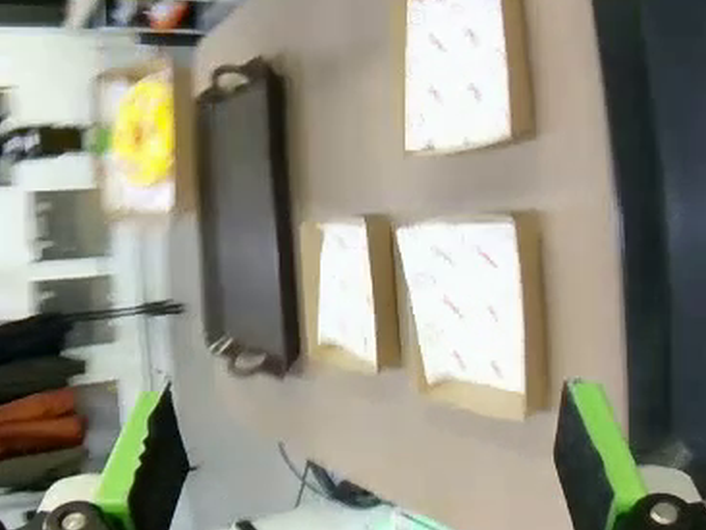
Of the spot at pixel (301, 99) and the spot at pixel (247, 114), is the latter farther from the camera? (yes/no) Yes.
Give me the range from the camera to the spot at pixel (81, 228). Around 393.6cm.
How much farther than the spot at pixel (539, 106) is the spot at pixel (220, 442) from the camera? Around 312.2cm.
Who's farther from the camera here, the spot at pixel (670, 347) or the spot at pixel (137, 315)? The spot at pixel (137, 315).
